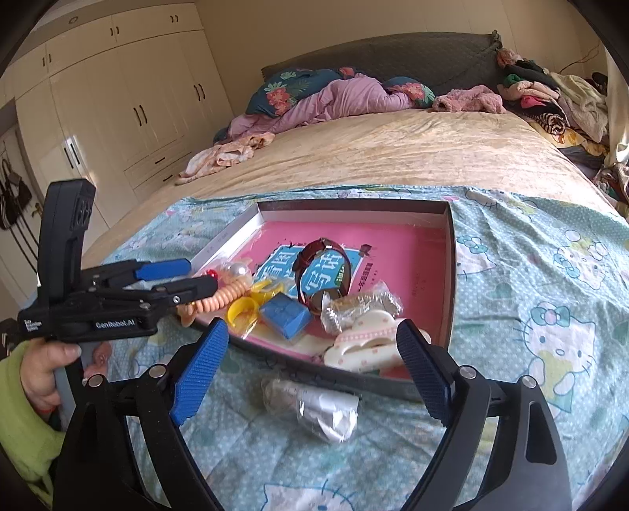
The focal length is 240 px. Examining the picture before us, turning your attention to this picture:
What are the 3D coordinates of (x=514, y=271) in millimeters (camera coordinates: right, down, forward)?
(209, 15, 188)

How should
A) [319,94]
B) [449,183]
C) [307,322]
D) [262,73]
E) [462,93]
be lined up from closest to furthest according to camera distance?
[307,322] → [449,183] → [462,93] → [319,94] → [262,73]

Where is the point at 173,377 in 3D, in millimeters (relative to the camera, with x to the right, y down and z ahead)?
(-51, 44, 68)

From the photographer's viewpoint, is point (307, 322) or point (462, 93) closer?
point (307, 322)

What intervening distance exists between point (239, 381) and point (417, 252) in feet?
0.74

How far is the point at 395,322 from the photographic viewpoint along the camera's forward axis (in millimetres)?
166

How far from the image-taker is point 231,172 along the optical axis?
84.5 centimetres

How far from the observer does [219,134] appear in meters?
1.37

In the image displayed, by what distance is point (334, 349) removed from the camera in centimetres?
16.4

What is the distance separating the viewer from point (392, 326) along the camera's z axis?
0.17 m

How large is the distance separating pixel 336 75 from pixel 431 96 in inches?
26.29

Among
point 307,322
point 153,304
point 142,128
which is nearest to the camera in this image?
point 153,304

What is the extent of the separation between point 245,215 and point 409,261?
0.852ft

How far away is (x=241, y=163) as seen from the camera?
91.9cm

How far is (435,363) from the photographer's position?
0.08 m

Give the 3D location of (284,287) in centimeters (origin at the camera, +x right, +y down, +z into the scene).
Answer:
(-3.1, 3.3, 24.8)

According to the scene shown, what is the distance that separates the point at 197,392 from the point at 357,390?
12.4 centimetres

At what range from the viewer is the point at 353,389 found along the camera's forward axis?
0.16 meters

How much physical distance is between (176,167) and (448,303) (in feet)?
8.60

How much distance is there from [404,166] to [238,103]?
9.097ft

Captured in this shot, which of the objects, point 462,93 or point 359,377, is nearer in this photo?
point 359,377

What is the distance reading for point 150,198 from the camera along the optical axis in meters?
1.06

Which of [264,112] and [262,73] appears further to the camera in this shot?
[262,73]
